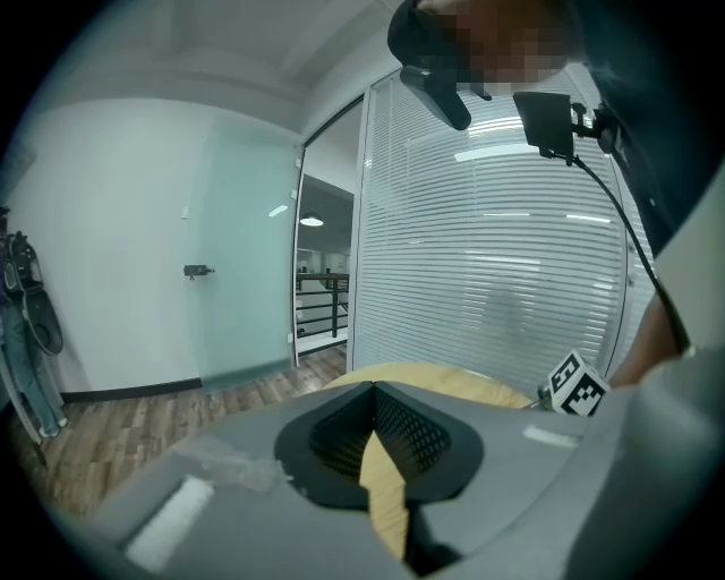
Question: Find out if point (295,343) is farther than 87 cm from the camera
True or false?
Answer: true

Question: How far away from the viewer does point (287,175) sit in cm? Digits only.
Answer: 129.9

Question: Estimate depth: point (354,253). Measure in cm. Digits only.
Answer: 88.4

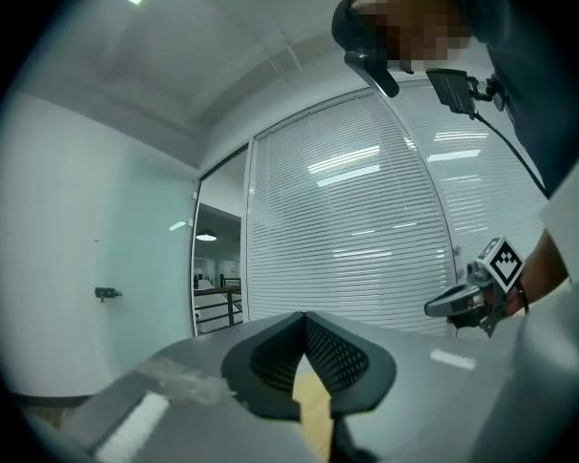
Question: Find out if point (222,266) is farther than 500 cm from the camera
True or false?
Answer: false

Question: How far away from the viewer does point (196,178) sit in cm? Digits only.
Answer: 152.9

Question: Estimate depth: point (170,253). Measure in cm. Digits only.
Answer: 117.4

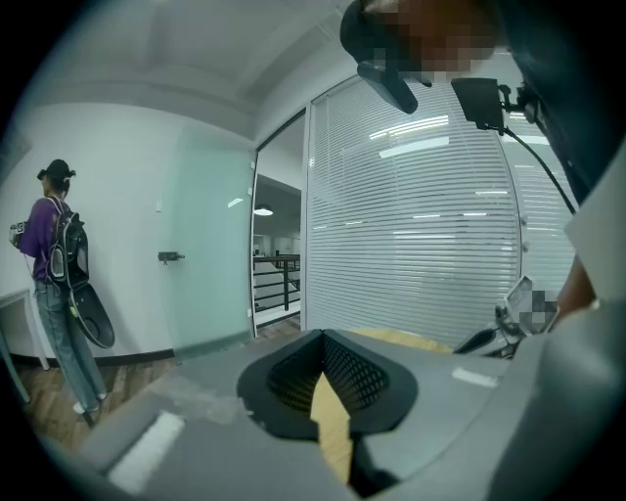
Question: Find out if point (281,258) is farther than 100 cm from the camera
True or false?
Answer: true

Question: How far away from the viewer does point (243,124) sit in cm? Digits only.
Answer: 136.1

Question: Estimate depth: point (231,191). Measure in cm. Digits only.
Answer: 134.6

